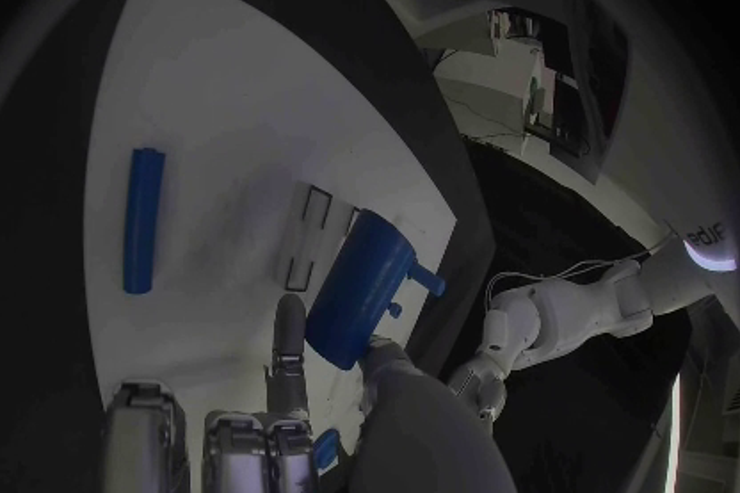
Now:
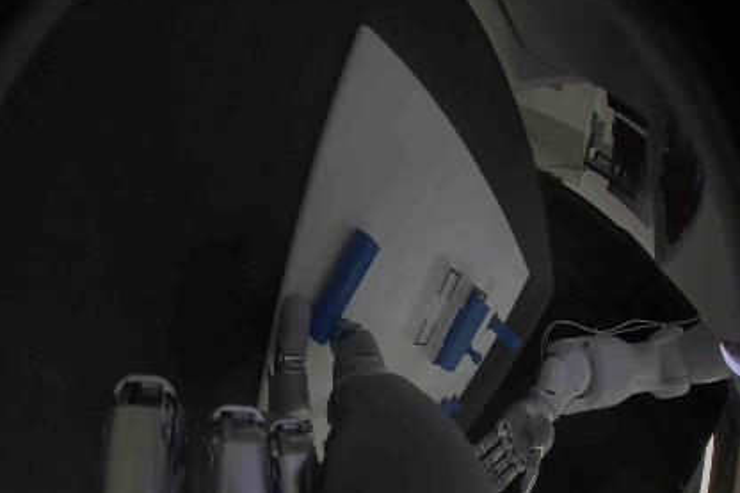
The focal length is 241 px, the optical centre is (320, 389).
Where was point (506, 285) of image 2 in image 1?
[424, 227]
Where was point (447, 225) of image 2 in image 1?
[303, 139]
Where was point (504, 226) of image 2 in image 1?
[404, 151]
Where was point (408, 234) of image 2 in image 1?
[240, 151]
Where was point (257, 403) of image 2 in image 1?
[98, 379]
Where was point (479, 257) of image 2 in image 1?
[370, 183]
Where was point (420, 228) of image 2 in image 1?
[259, 144]
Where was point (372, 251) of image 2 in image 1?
[166, 169]
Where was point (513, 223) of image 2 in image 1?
[418, 150]
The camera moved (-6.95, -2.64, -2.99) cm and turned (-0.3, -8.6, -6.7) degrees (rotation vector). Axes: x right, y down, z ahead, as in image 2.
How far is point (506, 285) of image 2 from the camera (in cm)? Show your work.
Match in image 1: (424, 227)
Lens distortion: too large to triangulate
Depth by eye: about 25.0 cm
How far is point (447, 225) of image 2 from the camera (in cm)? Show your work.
Match in image 1: (303, 139)
Lens distortion: too large to triangulate
Depth by eye: about 14.4 cm
